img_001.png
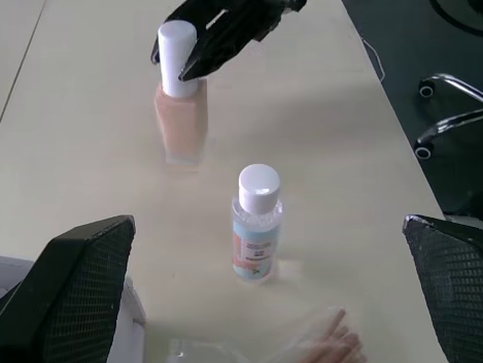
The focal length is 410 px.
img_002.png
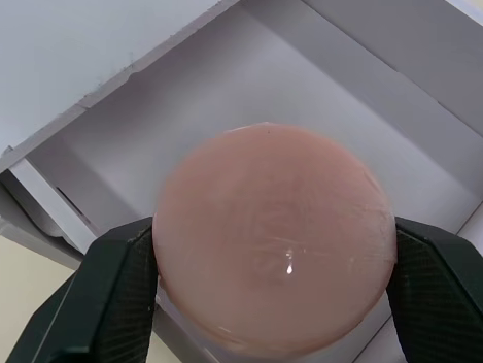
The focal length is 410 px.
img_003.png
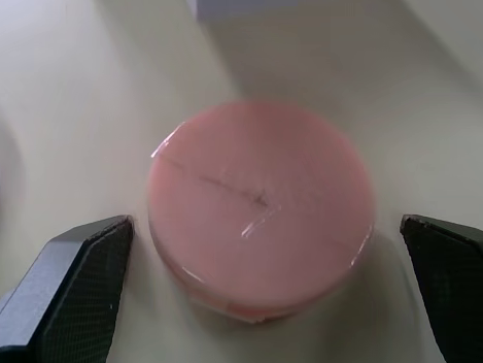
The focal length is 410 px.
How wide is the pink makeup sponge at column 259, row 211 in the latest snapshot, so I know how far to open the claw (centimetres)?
Close to 4.7 centimetres.

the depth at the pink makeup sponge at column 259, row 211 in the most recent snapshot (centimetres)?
Its depth is about 8.5 centimetres.

